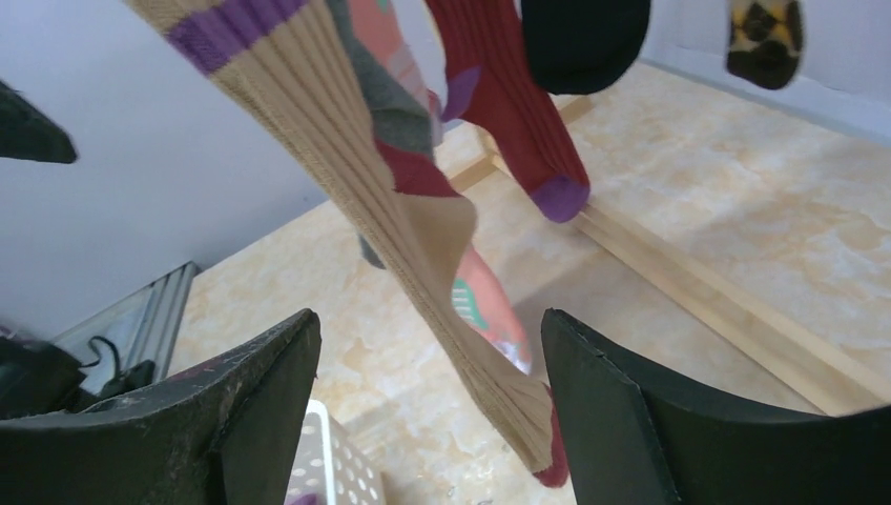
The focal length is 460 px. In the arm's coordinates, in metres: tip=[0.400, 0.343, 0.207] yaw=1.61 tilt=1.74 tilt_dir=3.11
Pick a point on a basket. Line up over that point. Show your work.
Basket: at (335, 473)
Spot straight below the gripper: below the picture
Error right in the picture: about -0.105 m
Error up in the picture: about 0.017 m
Picture right, in the arm's axes = (cos(yaw), sin(yaw)) = (cos(1.61), sin(1.61)) = (-0.039, 0.999)
Picture up, in the arm's axes = (-sin(yaw), cos(yaw)) = (-0.999, -0.039)
Move = error right * picture right + error up * picture up = -0.105 * (-0.039, 0.999) + 0.017 * (-0.999, -0.039) = (-0.013, -0.106) m
Target = tip + move = (0.400, 0.343) + (-0.013, -0.106) = (0.387, 0.237) m
Distance to move = sqrt((-0.013)^2 + (-0.106)^2) = 0.107 m
Already lined up (within 0.02 m)? 0.107 >= 0.02, so no
